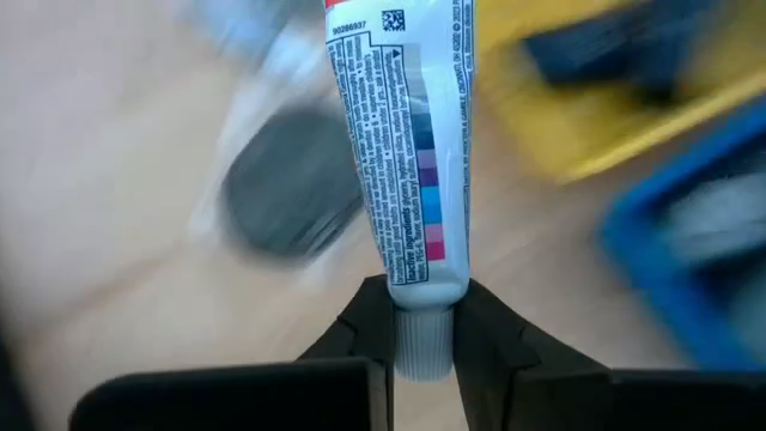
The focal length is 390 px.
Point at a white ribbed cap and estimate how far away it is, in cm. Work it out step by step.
Pixel: (424, 327)
Edge pixels: (424, 310), (424, 381)
Size in the image = 381 - 310 = 71 px
Real size ≈ 1.7 cm
Depth = focal length × real size / size in the image = 390 × 1.7 / 71 = 9.3 cm
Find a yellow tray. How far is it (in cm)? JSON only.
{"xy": [583, 127], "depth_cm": 20.5}
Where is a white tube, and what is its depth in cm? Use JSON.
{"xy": [400, 41], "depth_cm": 7.3}
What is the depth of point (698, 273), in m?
0.177
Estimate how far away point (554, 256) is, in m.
0.203
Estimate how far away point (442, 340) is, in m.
0.087
